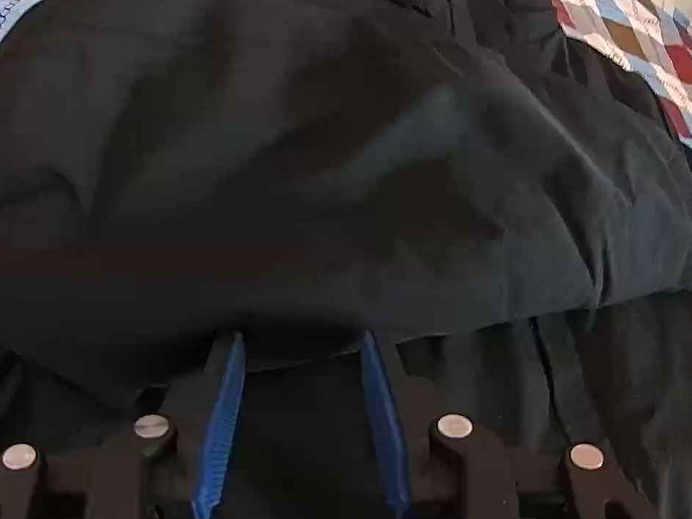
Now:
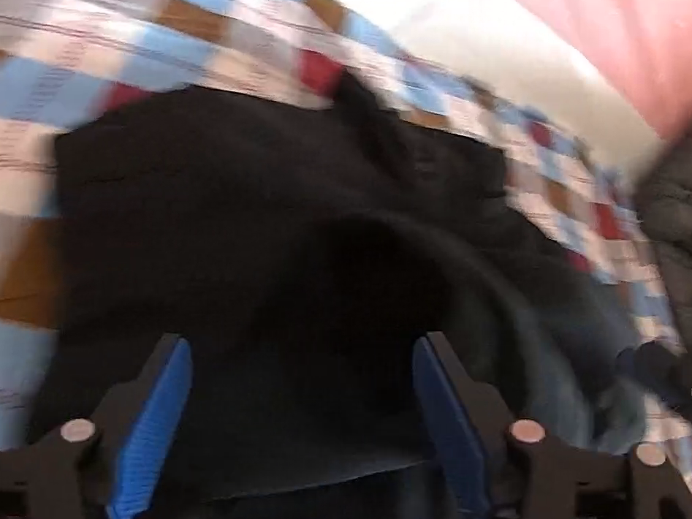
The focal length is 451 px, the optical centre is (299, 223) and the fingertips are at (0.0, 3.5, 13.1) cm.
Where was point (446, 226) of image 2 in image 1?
[474, 49]
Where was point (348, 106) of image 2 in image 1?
out of view
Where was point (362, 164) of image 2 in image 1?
out of view
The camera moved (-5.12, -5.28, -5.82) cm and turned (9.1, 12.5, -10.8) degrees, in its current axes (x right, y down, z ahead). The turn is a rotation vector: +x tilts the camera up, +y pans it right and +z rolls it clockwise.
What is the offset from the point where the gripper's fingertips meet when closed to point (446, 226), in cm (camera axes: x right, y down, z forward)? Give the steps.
Same point in image 1: (474, 49)
Lens distortion: too large to triangulate
Estimated depth: about 35.5 cm
Right of the camera: about 12.0 cm
Down from the camera: about 0.3 cm
From the fingertips = (right, down, depth) - fingertips = (12.0, 0.3, 35.5) - (0.0, 3.5, 13.1) = (12.0, -3.2, 22.4) cm
Is that point where the fingertips would close? no
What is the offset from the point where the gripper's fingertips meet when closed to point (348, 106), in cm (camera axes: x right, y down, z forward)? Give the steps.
Same point in image 1: out of view, so can't triangulate
Estimated depth: about 36.1 cm
Right of the camera: about 4.0 cm
Down from the camera: about -9.6 cm
From the fingertips = (right, down, depth) - fingertips = (4.0, -9.6, 36.1) - (0.0, 3.5, 13.1) = (4.0, -13.1, 23.0) cm
Is that point where the fingertips would close? no
